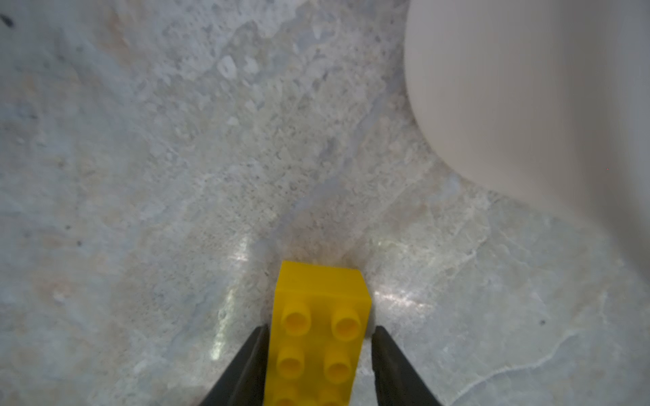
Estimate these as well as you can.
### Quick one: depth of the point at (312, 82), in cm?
It's 7.5 centimetres away.

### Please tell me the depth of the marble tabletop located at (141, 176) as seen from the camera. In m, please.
0.080 metres.

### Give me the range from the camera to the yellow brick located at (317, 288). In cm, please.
It's roughly 7.4 centimetres from the lens.

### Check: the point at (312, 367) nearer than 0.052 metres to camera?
nope

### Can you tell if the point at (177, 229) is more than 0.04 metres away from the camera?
yep

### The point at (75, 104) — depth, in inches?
Approximately 2.9 inches.

